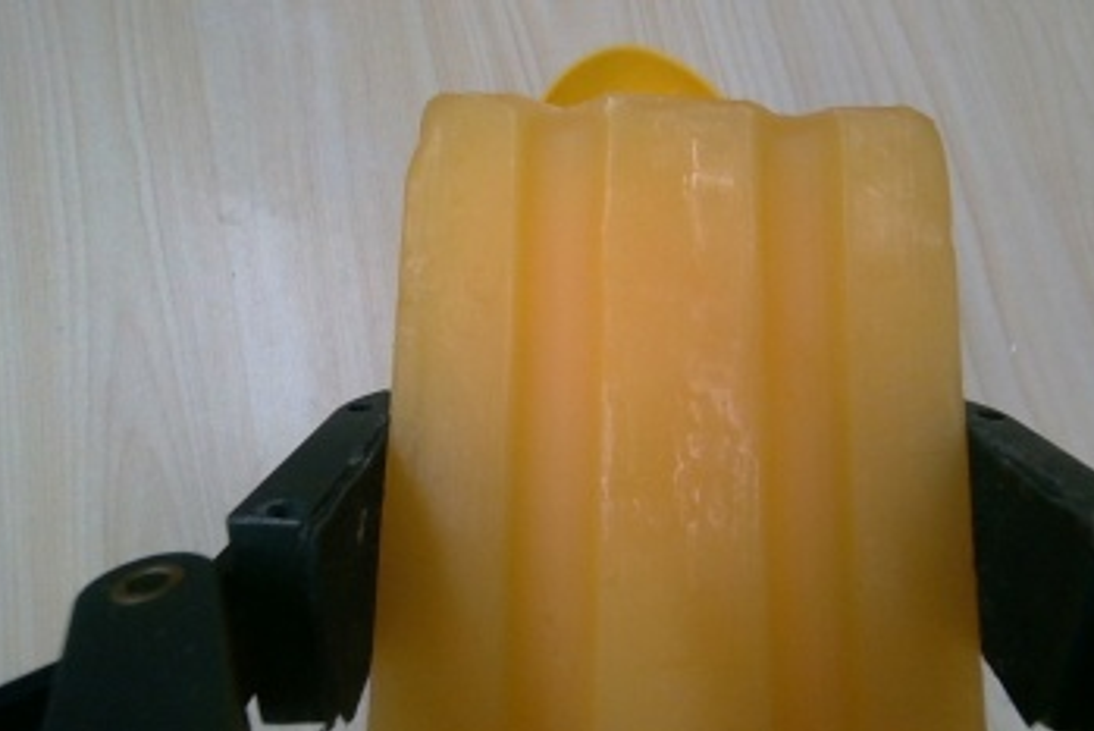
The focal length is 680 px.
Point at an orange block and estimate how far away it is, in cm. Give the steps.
Position in the image: (675, 412)
Opposite edges: (393, 423), (963, 423)
Size in the image = 963 − 393 = 570 px
Physical size ≈ 6.7 cm
Depth = focal length × physical size ÷ size in the image = 680 × 6.7 ÷ 570 = 8.0 cm
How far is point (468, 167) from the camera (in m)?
0.084
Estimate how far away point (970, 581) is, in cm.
7.8
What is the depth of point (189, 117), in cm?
24.7
